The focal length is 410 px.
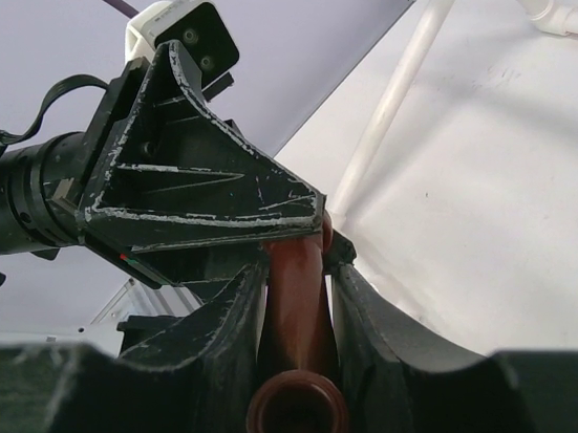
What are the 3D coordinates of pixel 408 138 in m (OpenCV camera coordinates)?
(0.168, -0.109, 0.570)

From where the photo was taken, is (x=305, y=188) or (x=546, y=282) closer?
(x=305, y=188)

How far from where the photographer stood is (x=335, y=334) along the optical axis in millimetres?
122

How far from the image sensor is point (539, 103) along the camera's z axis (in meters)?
0.485

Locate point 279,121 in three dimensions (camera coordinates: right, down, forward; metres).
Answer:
(-0.017, -0.175, 0.757)

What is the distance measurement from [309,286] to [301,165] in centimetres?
55.2

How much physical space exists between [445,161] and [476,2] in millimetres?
326

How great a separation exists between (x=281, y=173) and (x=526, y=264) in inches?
13.60

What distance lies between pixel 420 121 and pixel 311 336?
52.5 cm

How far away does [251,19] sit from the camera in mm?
663

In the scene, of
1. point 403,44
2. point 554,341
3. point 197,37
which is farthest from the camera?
point 403,44

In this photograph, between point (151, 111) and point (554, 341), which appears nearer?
point (151, 111)

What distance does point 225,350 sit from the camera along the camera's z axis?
0.072 meters

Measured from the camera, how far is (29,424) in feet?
0.100

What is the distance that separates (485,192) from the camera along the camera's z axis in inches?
18.10

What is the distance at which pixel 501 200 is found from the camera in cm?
44.3

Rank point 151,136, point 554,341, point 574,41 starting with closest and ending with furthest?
point 151,136
point 554,341
point 574,41

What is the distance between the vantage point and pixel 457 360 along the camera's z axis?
0.059 metres

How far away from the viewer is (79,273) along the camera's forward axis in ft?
2.275

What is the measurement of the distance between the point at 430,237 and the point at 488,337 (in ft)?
0.428

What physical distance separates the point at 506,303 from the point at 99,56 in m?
0.590

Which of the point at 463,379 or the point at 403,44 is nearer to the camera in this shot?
the point at 463,379

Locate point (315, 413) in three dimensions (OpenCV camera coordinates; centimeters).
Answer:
(0.6, 4.7, 9.6)
